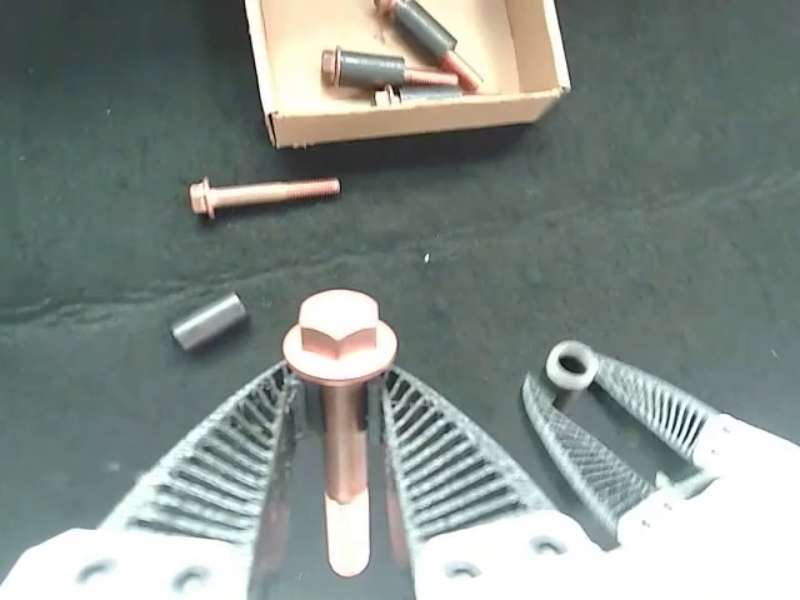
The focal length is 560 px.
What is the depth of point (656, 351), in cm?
32.3
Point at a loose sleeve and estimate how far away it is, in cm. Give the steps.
Location: (209, 320)
Edge pixels: (176, 341), (243, 304)
Size in the image = √((243 - 176)² + (341 - 304)²) = 77 px
Physical size ≈ 3.5 cm
Depth = focal length × physical size / size in the image = 560 × 3.5 / 77 = 25.5 cm
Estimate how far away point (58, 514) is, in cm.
26.2
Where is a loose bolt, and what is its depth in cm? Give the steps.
Location: (264, 193)
Edge pixels: (190, 198), (315, 198)
Size in the image = 315 - 190 = 125 px
Physical size ≈ 6.3 cm
Depth = focal length × physical size / size in the image = 560 × 6.3 / 125 = 28.2 cm
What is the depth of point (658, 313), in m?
0.33
